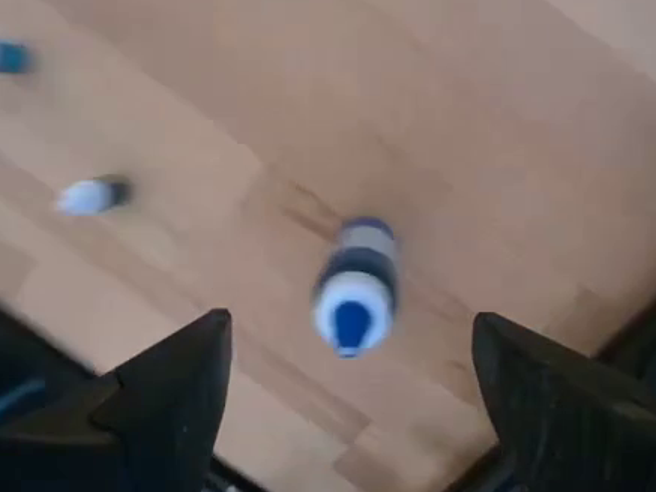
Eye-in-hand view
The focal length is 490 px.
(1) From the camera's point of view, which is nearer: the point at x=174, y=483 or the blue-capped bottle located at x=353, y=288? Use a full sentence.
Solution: Comparing the point at x=174, y=483 and the blue-capped bottle located at x=353, y=288, the smaller distance from the camera belongs to the point at x=174, y=483.
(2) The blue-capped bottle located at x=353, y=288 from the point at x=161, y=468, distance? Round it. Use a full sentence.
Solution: A string stretched from the blue-capped bottle located at x=353, y=288 to the point at x=161, y=468 would measure 0.12 m.
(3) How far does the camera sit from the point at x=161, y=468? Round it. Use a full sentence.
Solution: The depth of the point at x=161, y=468 is 0.07 m.
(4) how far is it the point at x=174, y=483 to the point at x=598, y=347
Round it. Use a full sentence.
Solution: Measured point to point, the point at x=174, y=483 and the point at x=598, y=347 are 0.27 m apart.
